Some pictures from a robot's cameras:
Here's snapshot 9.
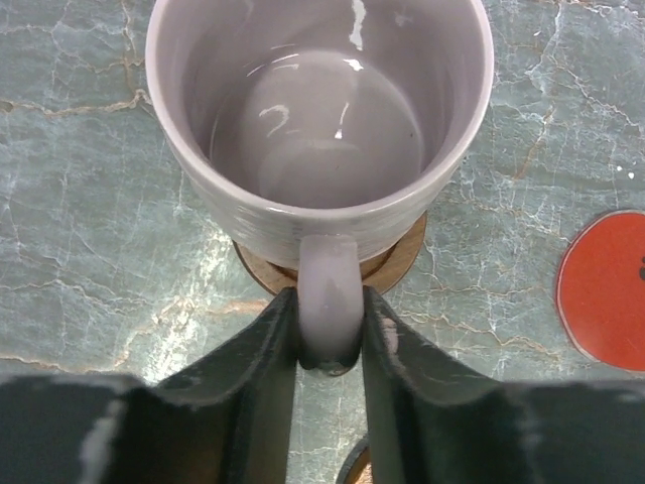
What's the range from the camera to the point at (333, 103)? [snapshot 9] 7 inches
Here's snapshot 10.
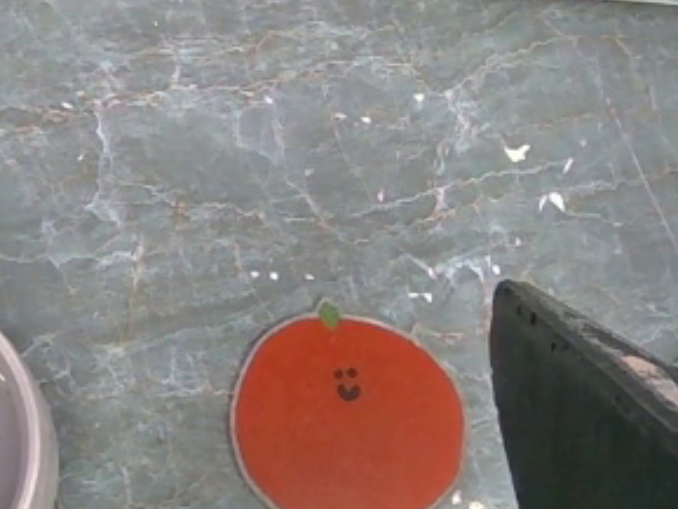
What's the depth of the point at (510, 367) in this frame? 6 inches
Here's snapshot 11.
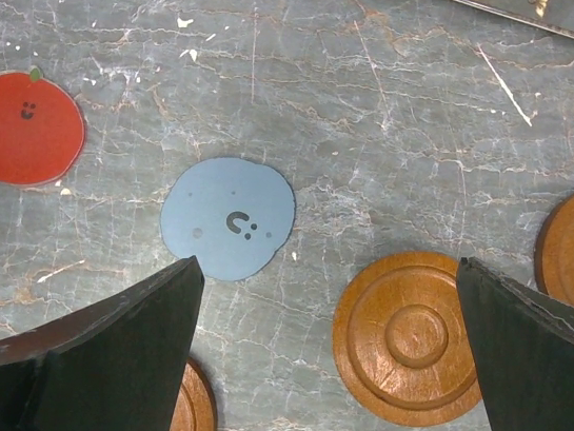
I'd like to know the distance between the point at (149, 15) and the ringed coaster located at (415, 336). 11 inches
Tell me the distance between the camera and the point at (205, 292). 12 inches
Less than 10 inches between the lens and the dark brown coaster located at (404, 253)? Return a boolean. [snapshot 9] true
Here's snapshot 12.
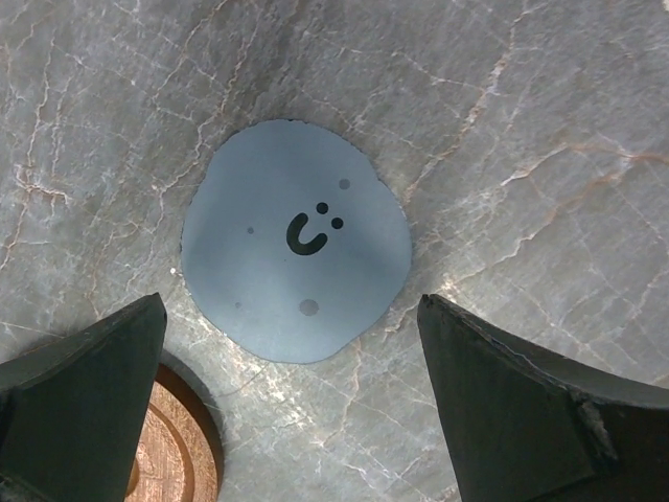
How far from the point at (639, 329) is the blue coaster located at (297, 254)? 5 inches
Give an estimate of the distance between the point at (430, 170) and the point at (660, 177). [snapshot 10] 4 inches
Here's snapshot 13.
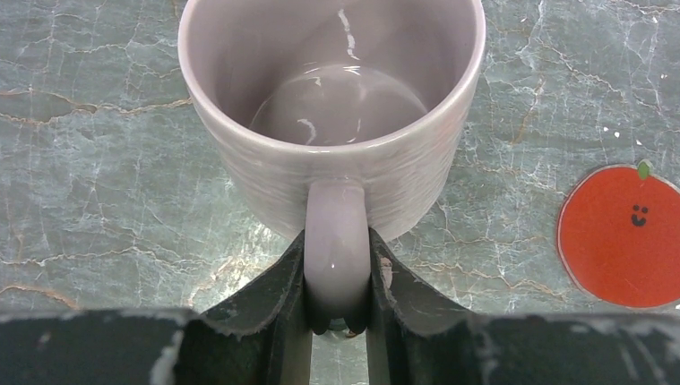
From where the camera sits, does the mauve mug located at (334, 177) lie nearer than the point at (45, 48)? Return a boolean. true
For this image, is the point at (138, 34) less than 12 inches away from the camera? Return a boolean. true
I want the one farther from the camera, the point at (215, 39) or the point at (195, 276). the point at (195, 276)
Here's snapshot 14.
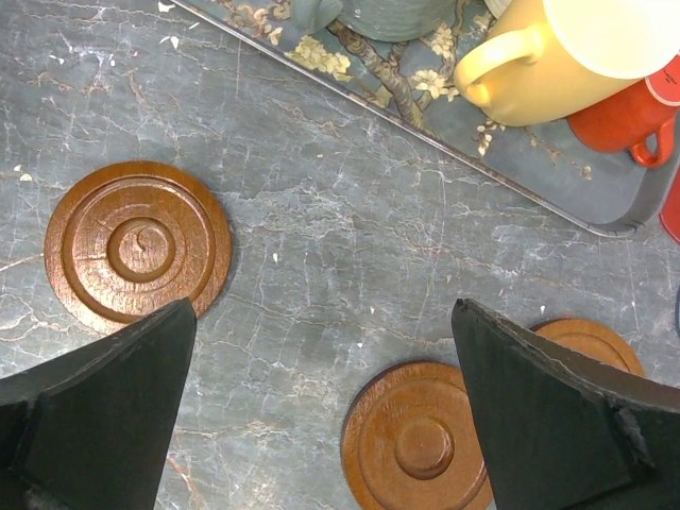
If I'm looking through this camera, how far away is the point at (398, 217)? 12 inches
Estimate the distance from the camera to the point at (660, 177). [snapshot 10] 18 inches
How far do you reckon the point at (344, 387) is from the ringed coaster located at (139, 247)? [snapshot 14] 6 inches
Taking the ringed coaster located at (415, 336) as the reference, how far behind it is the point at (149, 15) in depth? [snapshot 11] 2 inches
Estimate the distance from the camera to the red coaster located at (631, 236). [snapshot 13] 9 inches
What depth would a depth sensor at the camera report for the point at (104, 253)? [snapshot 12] 6 inches
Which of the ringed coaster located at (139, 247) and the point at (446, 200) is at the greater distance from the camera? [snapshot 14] the point at (446, 200)
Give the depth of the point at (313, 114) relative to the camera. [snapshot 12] 6 inches
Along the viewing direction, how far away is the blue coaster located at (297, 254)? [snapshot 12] 7 inches
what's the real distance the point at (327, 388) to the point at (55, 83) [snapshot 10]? 6 inches
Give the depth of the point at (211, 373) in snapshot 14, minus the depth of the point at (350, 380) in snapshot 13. 3 inches
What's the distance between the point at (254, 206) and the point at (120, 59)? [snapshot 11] 6 inches
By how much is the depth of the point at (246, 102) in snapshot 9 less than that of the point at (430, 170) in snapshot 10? 10 inches
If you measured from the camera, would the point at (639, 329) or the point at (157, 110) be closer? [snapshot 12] the point at (157, 110)
